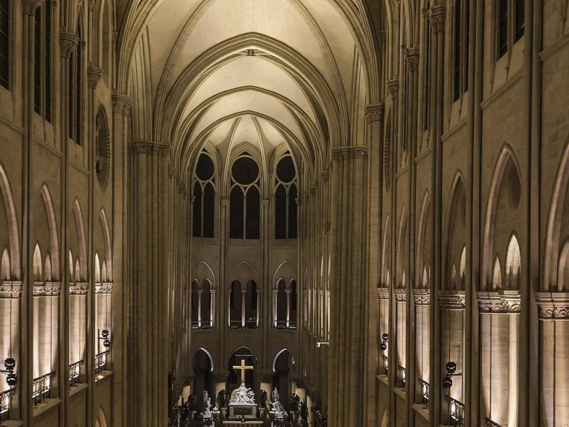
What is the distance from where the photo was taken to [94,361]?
1077 inches

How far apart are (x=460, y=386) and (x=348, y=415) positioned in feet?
56.1

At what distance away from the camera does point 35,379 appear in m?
21.3

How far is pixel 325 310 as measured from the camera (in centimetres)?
5315

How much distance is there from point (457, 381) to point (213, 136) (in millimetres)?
47825

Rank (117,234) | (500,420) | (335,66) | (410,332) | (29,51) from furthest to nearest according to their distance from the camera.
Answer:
(335,66)
(117,234)
(410,332)
(29,51)
(500,420)

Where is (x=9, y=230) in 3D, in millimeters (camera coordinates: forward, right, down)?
(19246, -5399, 352)

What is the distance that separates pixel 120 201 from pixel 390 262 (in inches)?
392

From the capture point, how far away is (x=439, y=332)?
20.8 m

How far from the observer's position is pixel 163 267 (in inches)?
1700

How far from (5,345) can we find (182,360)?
44449mm

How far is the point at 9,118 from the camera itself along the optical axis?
1876cm

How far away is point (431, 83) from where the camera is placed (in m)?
21.7

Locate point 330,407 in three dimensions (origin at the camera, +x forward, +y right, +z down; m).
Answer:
(39.59, 1.88, 7.89)

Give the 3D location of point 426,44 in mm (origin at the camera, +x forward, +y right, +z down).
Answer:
(22967, 3226, -3816)

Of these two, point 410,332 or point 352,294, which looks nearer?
point 410,332

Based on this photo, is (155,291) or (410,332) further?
(155,291)

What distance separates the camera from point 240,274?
69.7 meters

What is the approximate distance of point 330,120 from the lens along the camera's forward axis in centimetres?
4250

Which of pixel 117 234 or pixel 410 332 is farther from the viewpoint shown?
pixel 117 234

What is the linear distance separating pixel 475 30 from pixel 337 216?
23287 millimetres

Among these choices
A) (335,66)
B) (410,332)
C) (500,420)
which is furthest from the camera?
(335,66)

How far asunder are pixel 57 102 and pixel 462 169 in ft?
32.4
